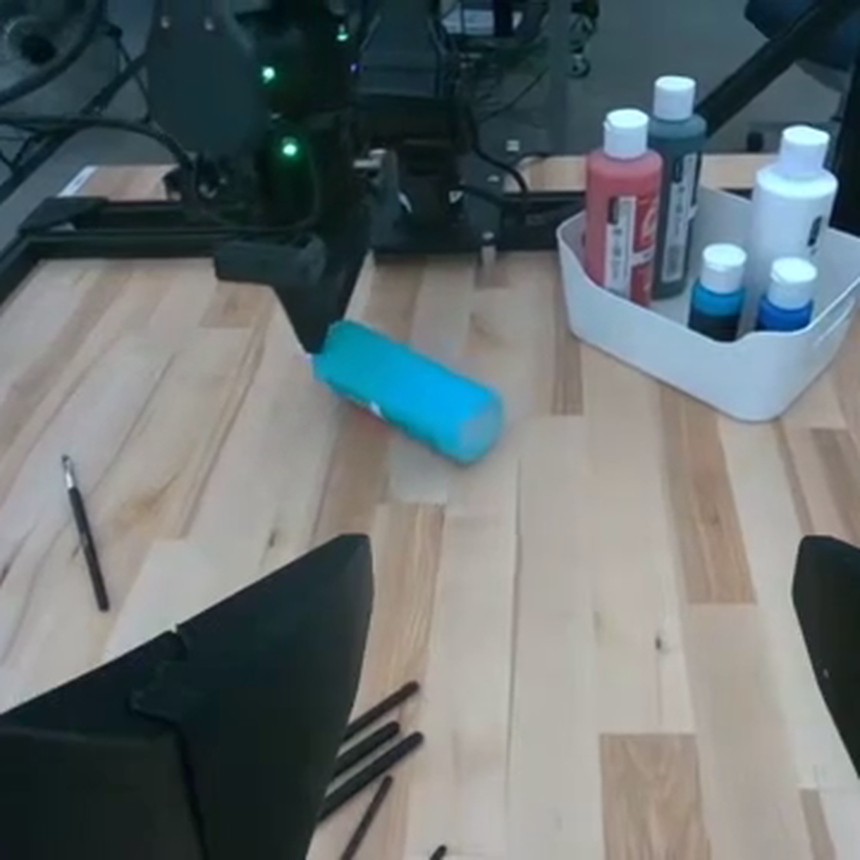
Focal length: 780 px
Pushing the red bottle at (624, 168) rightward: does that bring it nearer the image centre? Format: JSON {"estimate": "no"}
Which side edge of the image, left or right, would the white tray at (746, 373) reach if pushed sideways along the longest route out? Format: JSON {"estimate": "left"}
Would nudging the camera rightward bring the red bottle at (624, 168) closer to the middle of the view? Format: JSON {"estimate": "yes"}
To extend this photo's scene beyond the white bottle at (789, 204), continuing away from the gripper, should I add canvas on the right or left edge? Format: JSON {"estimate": "right"}
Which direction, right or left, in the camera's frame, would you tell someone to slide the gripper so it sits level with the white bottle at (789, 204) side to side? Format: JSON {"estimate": "right"}
